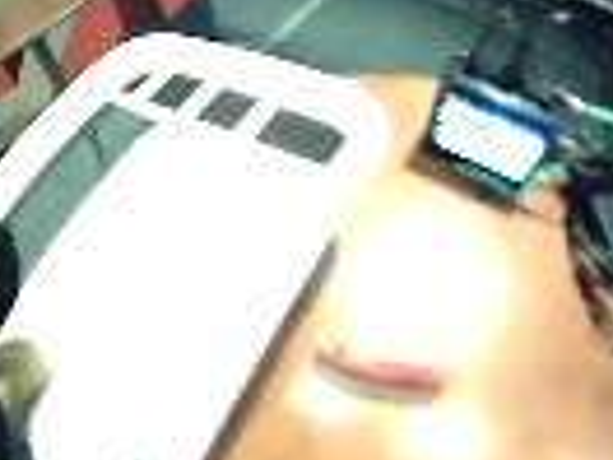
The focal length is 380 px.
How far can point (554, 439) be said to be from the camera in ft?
0.712

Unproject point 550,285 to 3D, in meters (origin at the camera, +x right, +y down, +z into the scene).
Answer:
(0.203, 0.049, 0.274)

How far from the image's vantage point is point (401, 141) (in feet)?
1.177

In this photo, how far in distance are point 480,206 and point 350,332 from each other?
160 millimetres

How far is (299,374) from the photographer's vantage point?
0.907ft

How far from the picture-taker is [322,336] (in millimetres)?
286

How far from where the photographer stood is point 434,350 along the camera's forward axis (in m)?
0.269

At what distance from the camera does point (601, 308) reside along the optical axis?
0.839ft

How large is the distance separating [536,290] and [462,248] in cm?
7.4

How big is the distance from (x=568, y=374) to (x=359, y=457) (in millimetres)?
174

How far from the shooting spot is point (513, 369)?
0.250m

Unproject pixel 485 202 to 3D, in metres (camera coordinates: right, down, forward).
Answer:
(0.160, -0.025, 0.317)

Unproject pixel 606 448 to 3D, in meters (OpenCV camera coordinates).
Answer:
(0.232, 0.178, 0.203)

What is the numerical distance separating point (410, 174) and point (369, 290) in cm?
11.8

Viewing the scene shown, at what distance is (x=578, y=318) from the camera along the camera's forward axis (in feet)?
0.839

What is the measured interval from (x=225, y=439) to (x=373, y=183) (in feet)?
0.825

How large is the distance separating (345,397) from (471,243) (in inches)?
6.39

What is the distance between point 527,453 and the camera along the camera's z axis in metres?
0.217
